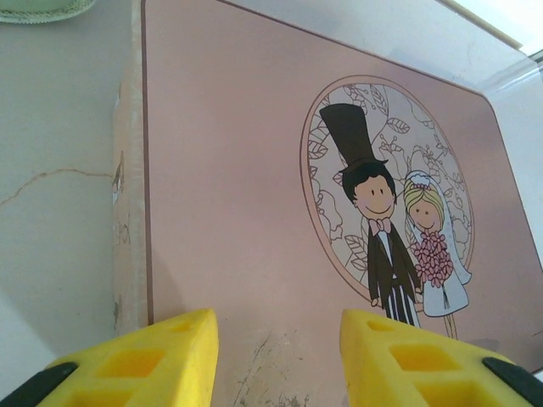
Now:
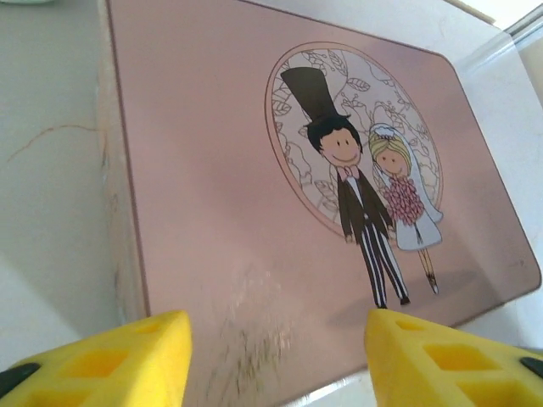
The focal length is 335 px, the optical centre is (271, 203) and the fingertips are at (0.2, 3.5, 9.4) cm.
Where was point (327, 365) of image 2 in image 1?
out of view
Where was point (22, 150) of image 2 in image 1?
[10, 199]
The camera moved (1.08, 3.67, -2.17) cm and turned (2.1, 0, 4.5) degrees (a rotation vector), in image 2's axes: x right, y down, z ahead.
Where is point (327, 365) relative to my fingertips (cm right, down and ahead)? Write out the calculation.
In image 1: out of view, so can't triangulate
Estimated depth ≈ 12.0 cm
Right of the camera = (x − centre x) × depth ÷ focal length = (327 − 271) × 12.0 ÷ 335 = 2.0 cm
Down from the camera = (y − centre y) × depth ÷ focal length = (365 − 203) × 12.0 ÷ 335 = 5.8 cm
From the fingertips = (right, down, depth) − fingertips = (2.0, 5.8, 12.0) − (0.2, 3.5, 9.4) = (1.8, 2.3, 2.6) cm
Between the fingers? no
